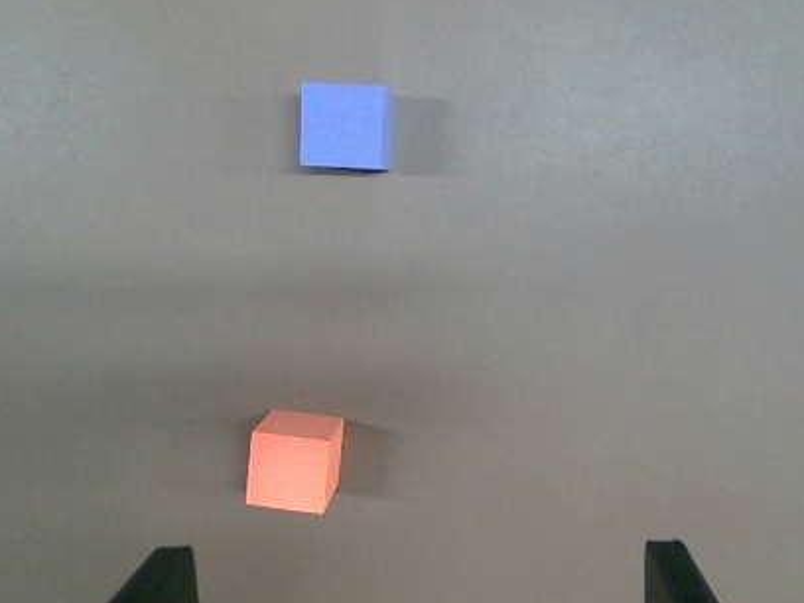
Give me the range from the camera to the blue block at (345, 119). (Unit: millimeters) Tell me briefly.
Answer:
Estimated at 549 millimeters.
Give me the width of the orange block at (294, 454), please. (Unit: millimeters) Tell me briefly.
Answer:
It measures about 66 millimeters.
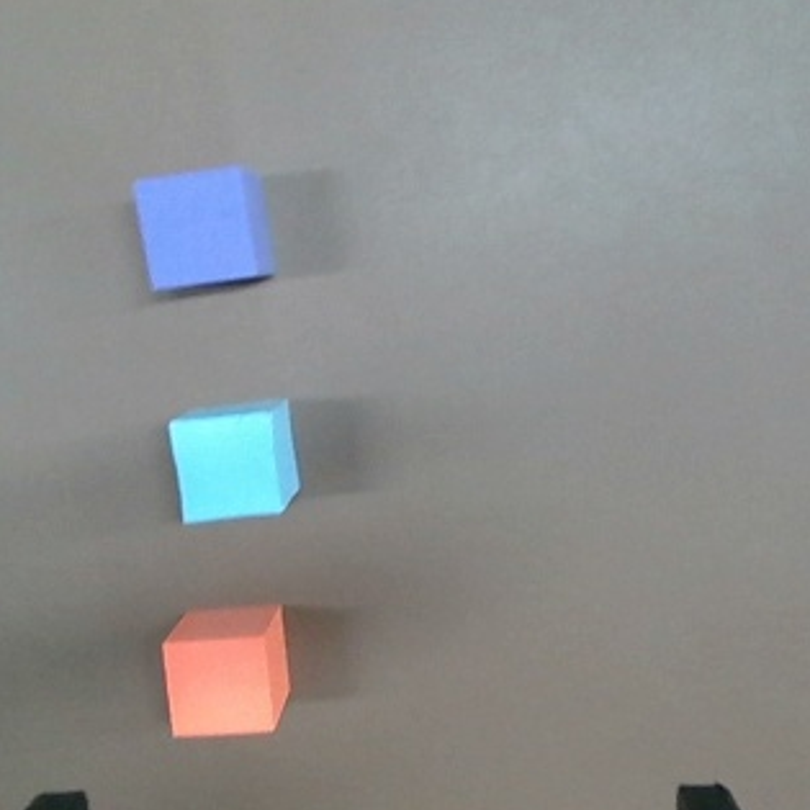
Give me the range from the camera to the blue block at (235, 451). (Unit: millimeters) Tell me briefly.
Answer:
Estimated at 562 millimeters.
